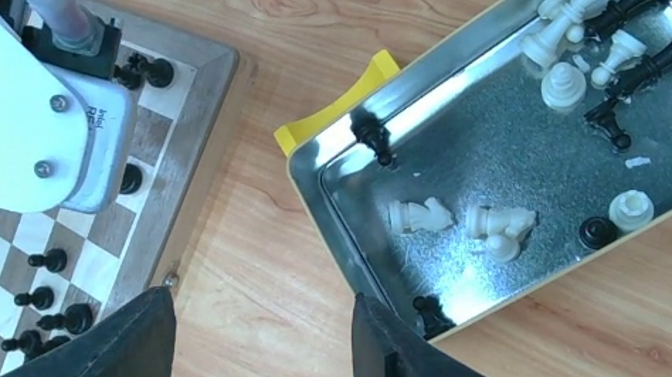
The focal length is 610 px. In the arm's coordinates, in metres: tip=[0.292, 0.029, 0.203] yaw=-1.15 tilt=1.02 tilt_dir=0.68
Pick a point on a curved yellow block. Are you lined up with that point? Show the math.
Curved yellow block: at (380, 68)
Going straight down, the gripper lands at: (416, 293)
Gap right in the picture ~ -0.010 m
Gap up in the picture ~ 0.115 m
Picture right, in the arm's axes = (cos(yaw), sin(yaw)) = (cos(-1.15), sin(-1.15)) = (0.408, -0.913)
Picture up, in the arm's axes = (-sin(yaw), cos(yaw)) = (0.913, 0.408)
Move = gap right * picture right + gap up * picture up = -0.010 * (0.408, -0.913) + 0.115 * (0.913, 0.408) = (0.101, 0.056) m
Goal = tip + move = (0.292, 0.029) + (0.101, 0.056) = (0.393, 0.085) m
Distance to move = sqrt(0.101**2 + 0.056**2) = 0.115 m
Lined up (within 0.02 m)? 0.115 >= 0.02, so no
